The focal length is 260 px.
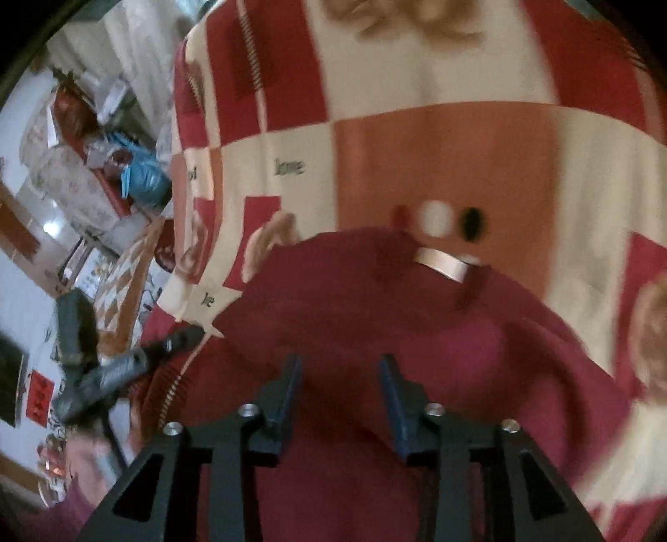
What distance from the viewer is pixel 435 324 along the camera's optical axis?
0.616 ft

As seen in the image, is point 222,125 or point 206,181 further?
point 206,181

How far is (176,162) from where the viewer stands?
0.387m

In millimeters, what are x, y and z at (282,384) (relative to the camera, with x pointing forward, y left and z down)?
(97, 21, 37)

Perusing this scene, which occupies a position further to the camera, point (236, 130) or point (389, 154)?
point (236, 130)

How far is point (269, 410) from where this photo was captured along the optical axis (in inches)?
3.21

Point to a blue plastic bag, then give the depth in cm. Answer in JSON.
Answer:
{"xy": [144, 177], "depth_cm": 71.5}

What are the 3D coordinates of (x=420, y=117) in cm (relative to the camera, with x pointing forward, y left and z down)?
(19.5, -8.3, -17.0)

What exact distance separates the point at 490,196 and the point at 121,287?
72.8 centimetres

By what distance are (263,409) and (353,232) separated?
0.244 metres

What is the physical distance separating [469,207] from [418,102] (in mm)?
115

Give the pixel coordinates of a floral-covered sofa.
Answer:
(70, 183)

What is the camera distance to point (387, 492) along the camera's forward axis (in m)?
0.125

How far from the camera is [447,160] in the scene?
0.202m

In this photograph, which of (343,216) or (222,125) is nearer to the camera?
(343,216)

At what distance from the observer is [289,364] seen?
0.112 meters

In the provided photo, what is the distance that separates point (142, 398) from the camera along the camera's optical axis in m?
0.307

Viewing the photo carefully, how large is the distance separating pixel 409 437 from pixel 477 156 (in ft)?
0.750

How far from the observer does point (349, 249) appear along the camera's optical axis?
29.1cm
